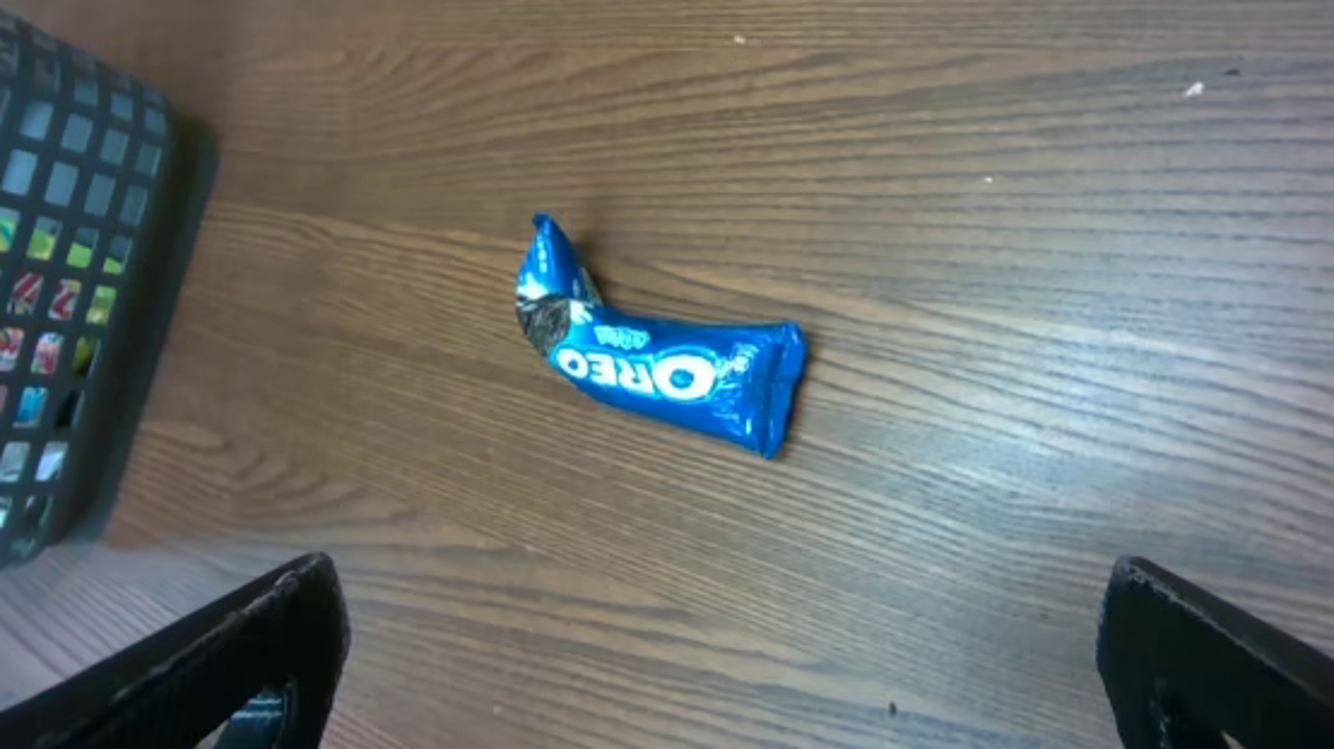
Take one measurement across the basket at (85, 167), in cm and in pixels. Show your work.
Physical size ≈ 33.3 cm
Opposite edges: (84, 51), (84, 528)
Size in the image = 528 - 51 = 477 px
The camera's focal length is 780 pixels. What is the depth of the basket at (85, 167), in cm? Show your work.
Depth = focal length * physical size / size in the image = 780 * 33.3 / 477 = 54.5 cm
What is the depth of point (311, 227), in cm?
53.6
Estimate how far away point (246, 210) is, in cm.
57.1
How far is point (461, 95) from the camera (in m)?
0.50
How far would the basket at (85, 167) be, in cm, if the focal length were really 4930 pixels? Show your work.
Depth = focal length * physical size / size in the image = 4930 * 33.3 / 477 = 344.2 cm
